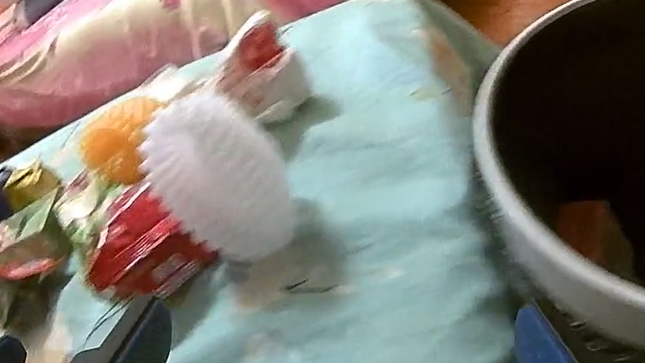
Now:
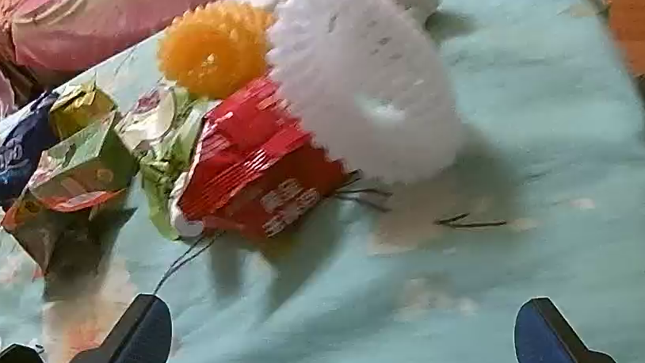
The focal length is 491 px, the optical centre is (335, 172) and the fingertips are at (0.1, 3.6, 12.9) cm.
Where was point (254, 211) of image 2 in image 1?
[146, 281]
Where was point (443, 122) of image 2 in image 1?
[278, 212]
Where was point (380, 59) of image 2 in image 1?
[227, 164]
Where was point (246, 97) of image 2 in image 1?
[141, 190]
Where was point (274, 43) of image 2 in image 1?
[147, 154]
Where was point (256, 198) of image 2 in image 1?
[147, 271]
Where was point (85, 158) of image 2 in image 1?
[33, 230]
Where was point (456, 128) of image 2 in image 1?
[289, 215]
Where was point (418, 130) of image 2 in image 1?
[258, 219]
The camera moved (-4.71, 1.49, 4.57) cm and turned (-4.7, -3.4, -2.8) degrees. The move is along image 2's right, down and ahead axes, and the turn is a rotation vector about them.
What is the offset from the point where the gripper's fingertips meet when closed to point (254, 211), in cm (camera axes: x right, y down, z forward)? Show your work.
Same point in image 1: (146, 281)
Lens distortion: too large to triangulate
Depth ≈ 17.7 cm
Right of the camera = (x − centre x) × depth / focal length = (254 − 335) × 17.7 / 491 = -2.9 cm
Down from the camera = (y − centre y) × depth / focal length = (211 − 172) × 17.7 / 491 = 1.4 cm
Offset = (right, down, depth) − fingertips = (-2.9, 1.4, 17.7) − (0.1, 3.6, 12.9) = (-3.0, -2.2, 4.8) cm
Is that point where the fingertips would close? no
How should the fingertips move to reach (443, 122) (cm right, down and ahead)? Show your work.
Same point in image 1: (278, 212)
Lens distortion: small
Without the rotation = (278, 212) rotated by (4.7, 3.4, 2.8) degrees = (307, 169)
Disparity in x = 307 − 443 = -136 px
Pixels from centre = 307 − 335 = -28 px
Depth = (focal length × move right − pixels from centre × move ahead) / disparity = (491 × (-4.71) − (-28) × 4.57) / (-136) = (-2312.61 − (-127.96)) / (-136) = -2184.65 / (-136) = 16.1 cm
Right of the camera = (x − centre x) × depth / focal length = (443 − 335) × 16.1 / 491 = 3.5 cm
Down from the camera = (y − centre y) × depth / focal length = (122 − 172) × 16.1 / 491 = -1.6 cm
Offset = (right, down, depth) − fingertips = (3.5, -1.6, 16.1) − (0.1, 3.6, 12.9) = (3.4, -5.2, 3.2) cm
Is that point where the fingertips would close? no
